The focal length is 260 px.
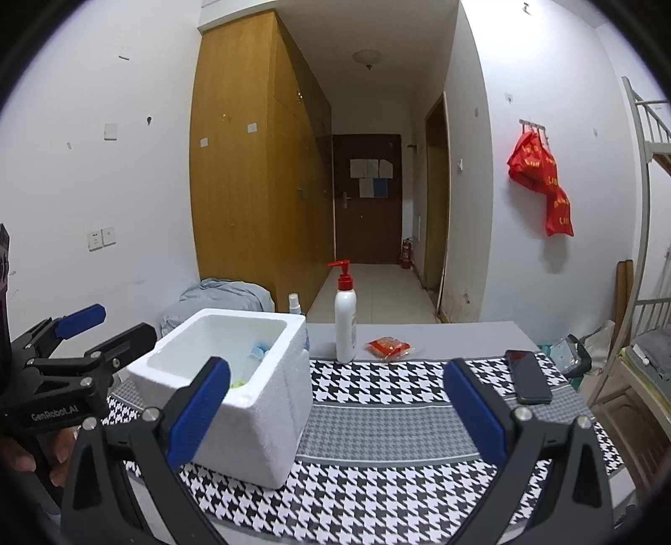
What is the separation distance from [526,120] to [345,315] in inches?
60.66

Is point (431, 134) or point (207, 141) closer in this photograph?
point (207, 141)

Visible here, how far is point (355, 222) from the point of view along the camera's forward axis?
3.878m

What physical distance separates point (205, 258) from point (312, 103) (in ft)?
6.407

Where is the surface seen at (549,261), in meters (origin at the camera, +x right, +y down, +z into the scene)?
(1.317, -0.146, 1.175)

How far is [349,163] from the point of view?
3.587 metres

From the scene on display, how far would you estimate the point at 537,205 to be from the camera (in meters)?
1.090

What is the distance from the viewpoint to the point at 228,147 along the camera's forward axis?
132.7 cm

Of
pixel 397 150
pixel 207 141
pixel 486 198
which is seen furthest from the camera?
pixel 397 150

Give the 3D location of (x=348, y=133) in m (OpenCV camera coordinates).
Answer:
(0.193, -2.308, 3.431)

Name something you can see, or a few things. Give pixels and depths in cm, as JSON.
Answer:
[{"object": "small spray bottle", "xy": [295, 304], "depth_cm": 50.9}, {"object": "black phone", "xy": [527, 375], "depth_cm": 37.2}, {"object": "small red packet", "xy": [388, 347], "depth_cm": 50.3}, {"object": "houndstooth table cloth", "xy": [378, 428], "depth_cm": 33.6}, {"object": "white pump bottle", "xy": [345, 323], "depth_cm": 46.6}]

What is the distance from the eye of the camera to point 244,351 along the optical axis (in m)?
0.359

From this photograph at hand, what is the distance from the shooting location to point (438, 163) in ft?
7.884

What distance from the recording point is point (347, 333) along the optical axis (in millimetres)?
472

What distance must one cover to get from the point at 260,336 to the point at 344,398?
0.177 m

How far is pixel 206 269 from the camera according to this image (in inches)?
64.21

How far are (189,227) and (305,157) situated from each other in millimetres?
1218

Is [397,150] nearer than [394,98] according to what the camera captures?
No
